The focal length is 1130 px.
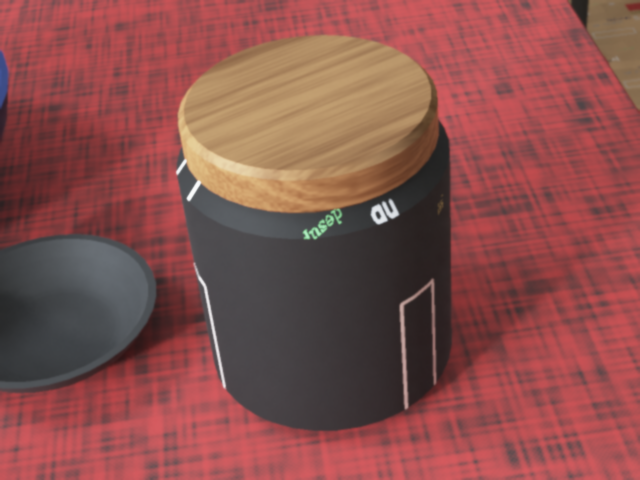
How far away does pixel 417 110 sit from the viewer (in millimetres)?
330

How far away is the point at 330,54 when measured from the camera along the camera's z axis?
1.176ft

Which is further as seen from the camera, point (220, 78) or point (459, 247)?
point (459, 247)

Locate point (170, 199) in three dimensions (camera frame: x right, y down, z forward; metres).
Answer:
(-0.064, -0.017, 0.487)

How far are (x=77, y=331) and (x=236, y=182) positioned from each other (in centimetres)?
13.3

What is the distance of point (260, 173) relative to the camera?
1.029 feet

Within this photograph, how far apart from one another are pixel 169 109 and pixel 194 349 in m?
0.17

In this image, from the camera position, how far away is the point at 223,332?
36.5 centimetres

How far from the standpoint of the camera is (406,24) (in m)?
0.59

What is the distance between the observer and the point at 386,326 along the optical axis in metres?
0.35

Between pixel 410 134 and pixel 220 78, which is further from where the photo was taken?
pixel 220 78

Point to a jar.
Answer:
[320,228]

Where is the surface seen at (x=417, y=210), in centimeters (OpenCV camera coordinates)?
(2.8, -0.9, 33.0)

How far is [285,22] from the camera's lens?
0.60 m

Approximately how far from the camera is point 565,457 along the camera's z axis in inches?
14.30

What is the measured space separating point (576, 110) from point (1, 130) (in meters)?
0.25

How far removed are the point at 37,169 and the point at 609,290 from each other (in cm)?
25.8

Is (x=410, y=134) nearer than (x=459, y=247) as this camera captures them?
Yes
